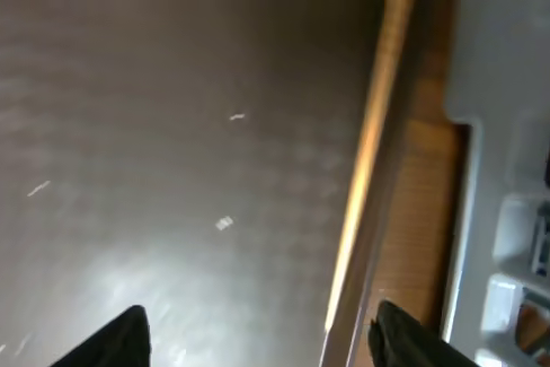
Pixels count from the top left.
> Would a 20cm advance of the gripper leave its fingertips short of the spot where they're even with the grey lattice dishwasher rack located at (529, 169)? Write 1 for yes and 0 for no.
0
> Right or left: which way would the thin wooden chopstick located at (364, 168) need to move to be horizontally centred in the frame?
left
> From the camera's view, does the grey lattice dishwasher rack located at (529, 169) sit to the right or to the left of the thin wooden chopstick located at (364, 168)?
right
> robot gripper, reach the grey lattice dishwasher rack located at (529, 169): which vertical image direction?
up
